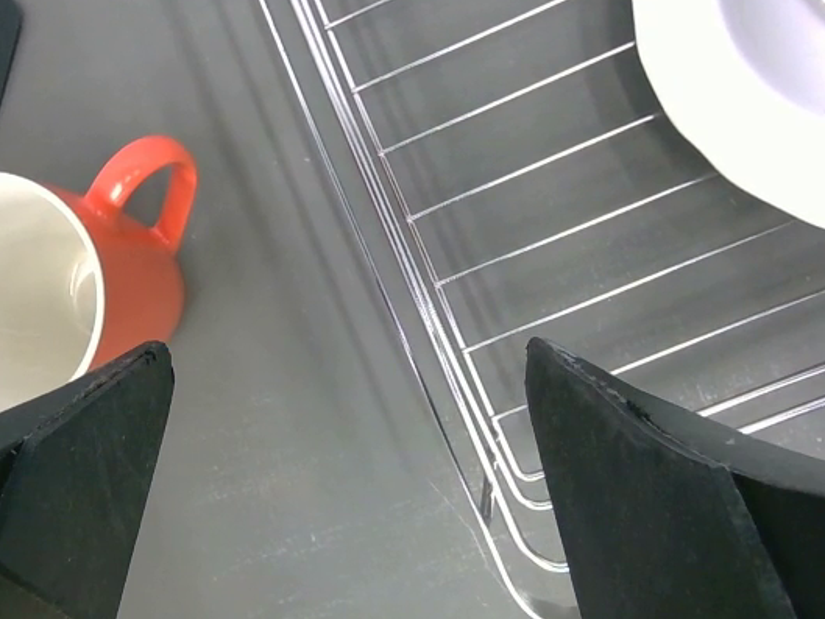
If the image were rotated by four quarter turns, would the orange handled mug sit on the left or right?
left
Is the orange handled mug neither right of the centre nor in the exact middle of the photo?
yes
